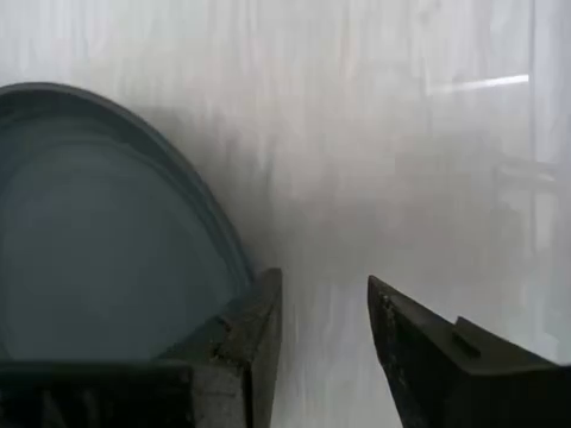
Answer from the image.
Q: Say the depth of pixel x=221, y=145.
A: 13.4 centimetres
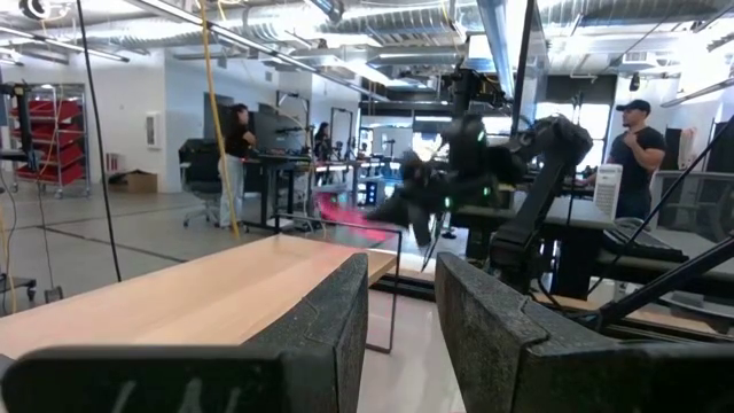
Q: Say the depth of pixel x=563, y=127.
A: 67.9 centimetres
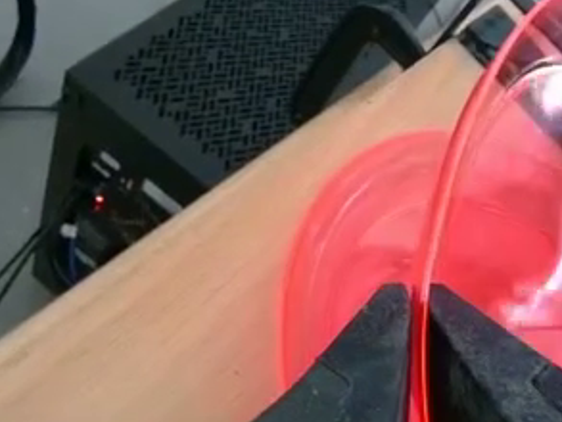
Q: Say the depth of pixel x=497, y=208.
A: 15.6 centimetres
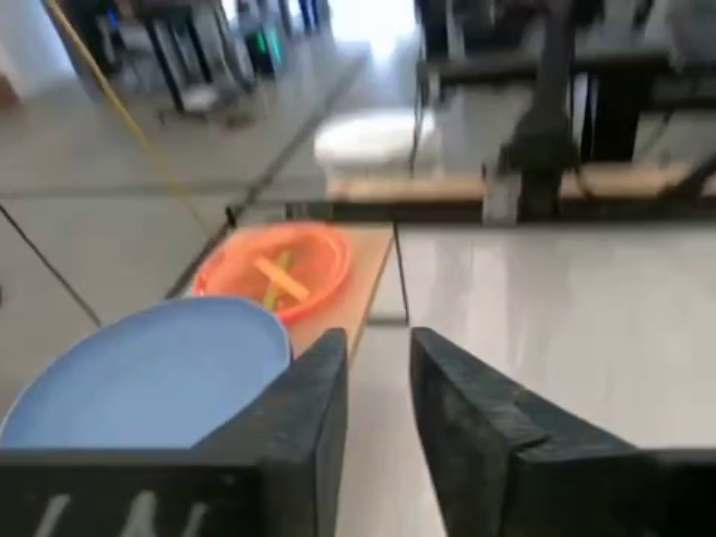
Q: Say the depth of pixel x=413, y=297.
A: 64.7 centimetres
